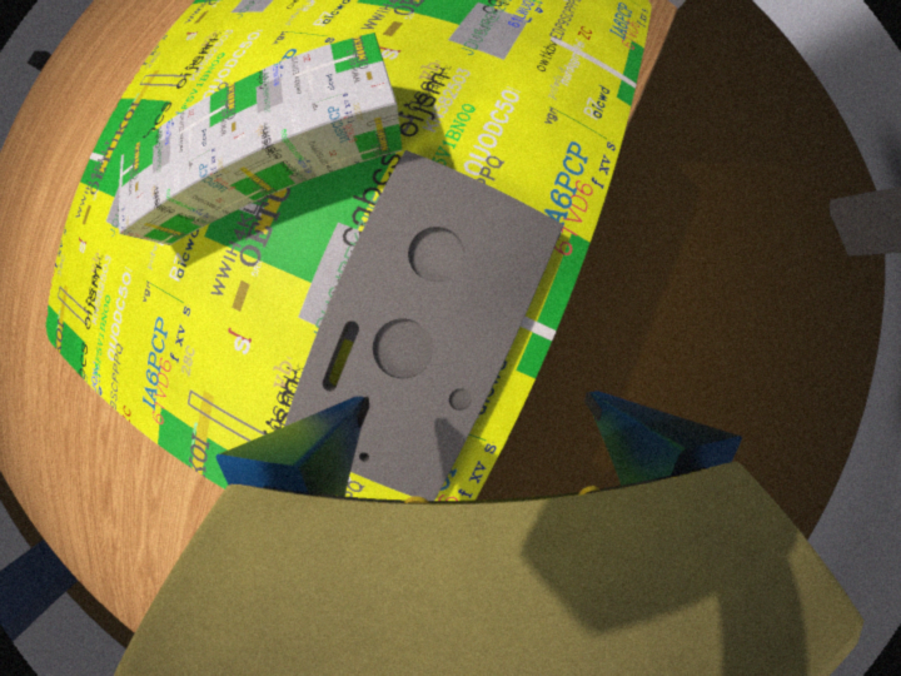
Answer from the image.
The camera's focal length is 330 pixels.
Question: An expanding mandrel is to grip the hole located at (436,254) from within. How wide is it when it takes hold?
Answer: 29 mm

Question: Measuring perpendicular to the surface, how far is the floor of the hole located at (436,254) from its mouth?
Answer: 5 mm

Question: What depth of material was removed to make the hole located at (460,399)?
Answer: 4 mm

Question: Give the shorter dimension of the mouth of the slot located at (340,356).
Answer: 8 mm

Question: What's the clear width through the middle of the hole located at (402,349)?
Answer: 32 mm

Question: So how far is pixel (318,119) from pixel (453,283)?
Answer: 107 mm

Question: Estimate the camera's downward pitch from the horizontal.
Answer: 84 degrees

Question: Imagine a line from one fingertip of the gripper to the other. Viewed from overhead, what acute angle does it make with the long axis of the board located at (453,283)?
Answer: 65 degrees

